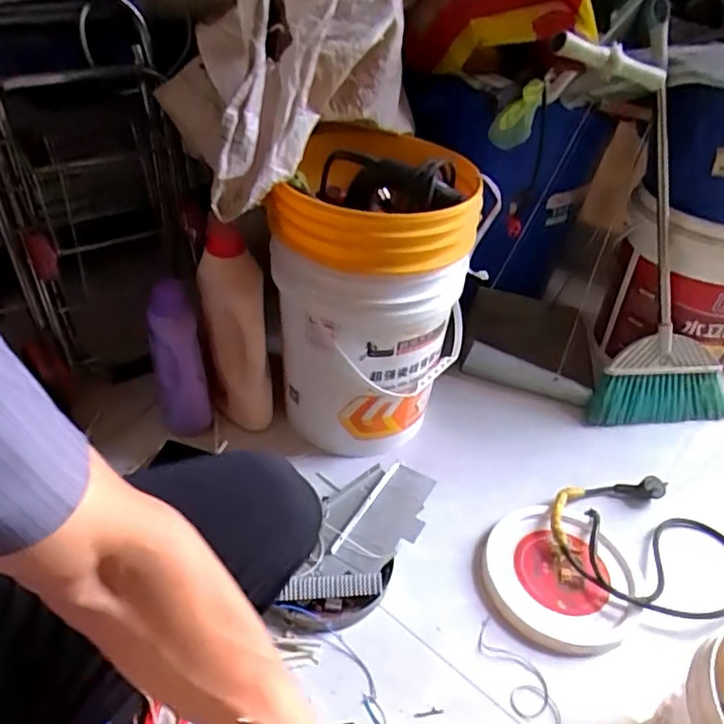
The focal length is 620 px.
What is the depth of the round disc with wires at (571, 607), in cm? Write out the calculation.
Edges: (480, 580), (641, 580)
Real size ≈ 23.3 cm
Size in the image = 641 − 480 = 161 px
Distance from the camera = focal length × real size / size in the image = 620 × 23.3 / 161 = 89.7 cm
